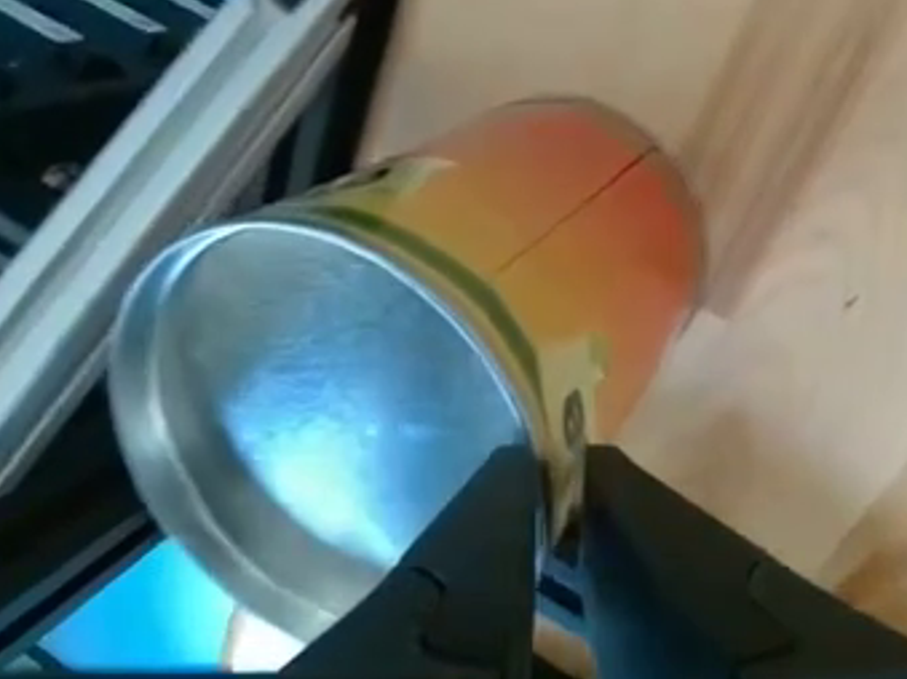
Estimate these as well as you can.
Prompt: How much do the fingers need to go left or right to get in line with the orange can @ <410, 343>? Reply in plain English.
Response: To line the gripper up with the orange can @ <410, 343>, it needs to move 2.0 cm left.

Prompt: How much more must the gripper move forward for its fingers to be level with the orange can @ <410, 343>? Reply in plain English.
Response: Along where the gripper points, the separation between its tips and the orange can @ <410, 343> is 0.5 cm.

Prompt: Vertically, in the tool's frame, how far is it from the tool tip's line to the orange can @ <410, 343>? Reply in plain English.
Response: Measured in the wrist cam image, the orange can @ <410, 343>'s vertical distance from the end effector's aim line is 1.7 cm up.

